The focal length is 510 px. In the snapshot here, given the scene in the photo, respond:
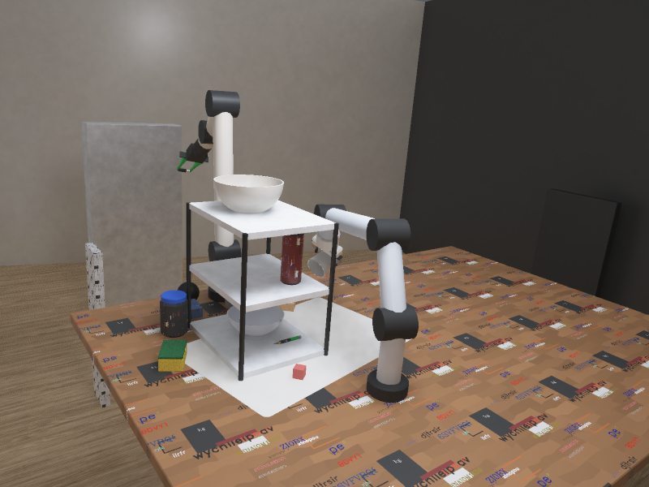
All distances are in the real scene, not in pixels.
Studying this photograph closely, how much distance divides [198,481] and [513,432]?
2.114ft

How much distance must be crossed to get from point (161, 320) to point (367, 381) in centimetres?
56.5

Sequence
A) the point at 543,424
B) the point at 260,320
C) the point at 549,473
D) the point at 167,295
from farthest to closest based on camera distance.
the point at 260,320
the point at 167,295
the point at 543,424
the point at 549,473

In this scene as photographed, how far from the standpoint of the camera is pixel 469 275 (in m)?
2.031

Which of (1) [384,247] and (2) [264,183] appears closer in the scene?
(1) [384,247]

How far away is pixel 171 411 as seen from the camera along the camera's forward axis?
106.3cm

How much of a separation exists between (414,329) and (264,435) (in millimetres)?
384

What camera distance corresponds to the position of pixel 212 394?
113.2 cm

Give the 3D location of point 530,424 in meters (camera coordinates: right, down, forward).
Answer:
(0.445, 0.390, 1.108)

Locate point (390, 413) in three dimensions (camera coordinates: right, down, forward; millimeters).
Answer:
(143, 367, 1111)

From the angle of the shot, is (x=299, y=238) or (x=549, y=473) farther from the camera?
(x=299, y=238)

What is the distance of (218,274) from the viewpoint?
132.1cm

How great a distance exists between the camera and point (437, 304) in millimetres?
1718

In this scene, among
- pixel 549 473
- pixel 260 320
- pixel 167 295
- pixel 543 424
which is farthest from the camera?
pixel 260 320

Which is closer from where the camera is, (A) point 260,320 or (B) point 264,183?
(B) point 264,183

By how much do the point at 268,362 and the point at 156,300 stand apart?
521mm

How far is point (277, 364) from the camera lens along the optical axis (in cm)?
124.9

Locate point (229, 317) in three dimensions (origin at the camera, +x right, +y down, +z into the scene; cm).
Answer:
(-25.5, 20.0, 138.8)

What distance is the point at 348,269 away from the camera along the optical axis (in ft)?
6.563

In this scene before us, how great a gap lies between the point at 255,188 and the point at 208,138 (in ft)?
1.851

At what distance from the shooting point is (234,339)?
1347mm

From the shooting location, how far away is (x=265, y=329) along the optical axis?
4.402 feet

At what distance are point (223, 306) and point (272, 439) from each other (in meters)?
0.644
